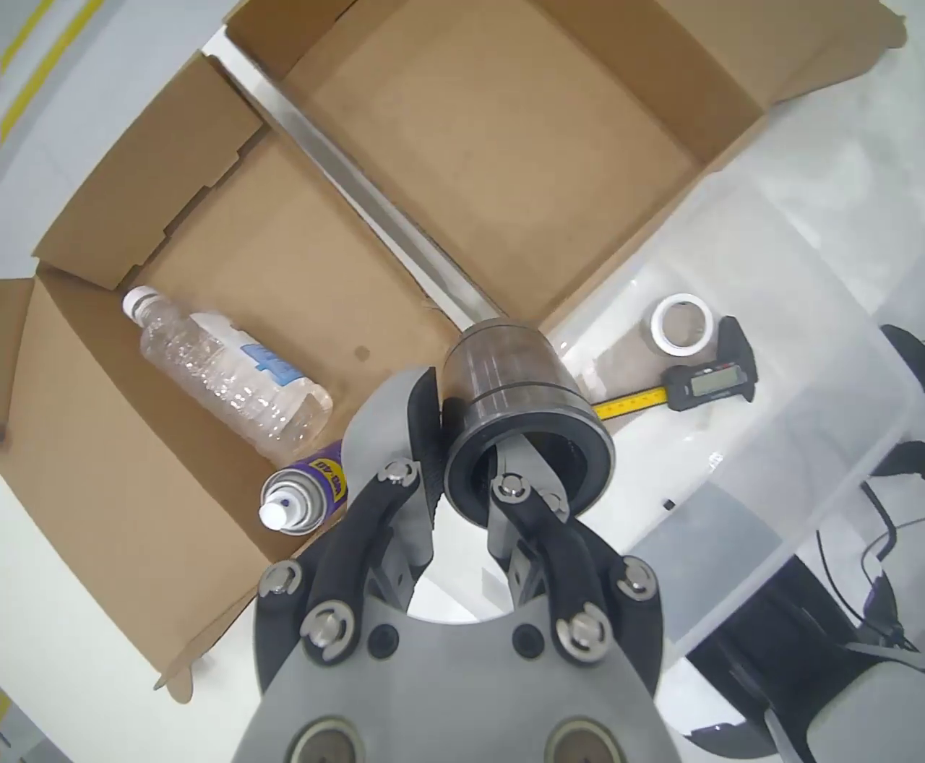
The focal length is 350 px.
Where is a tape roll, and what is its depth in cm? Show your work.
Pixel: (656, 324)
Opposite edges: (667, 296), (695, 353)
Size in pixels = sqrt((695 - 667)^2 + (353 - 296)^2) = 64 px
True size: about 5.0 cm
Distance = focal length * true size / size in pixels = 350 * 5.0 / 64 = 27.3 cm
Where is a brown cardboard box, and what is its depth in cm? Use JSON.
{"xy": [540, 136], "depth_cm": 27.4}
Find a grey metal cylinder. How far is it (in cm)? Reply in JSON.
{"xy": [506, 380], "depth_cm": 11.7}
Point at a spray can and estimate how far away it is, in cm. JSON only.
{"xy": [303, 493], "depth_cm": 20.8}
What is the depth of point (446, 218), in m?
0.285
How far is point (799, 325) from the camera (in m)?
0.275
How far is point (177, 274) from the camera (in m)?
0.303
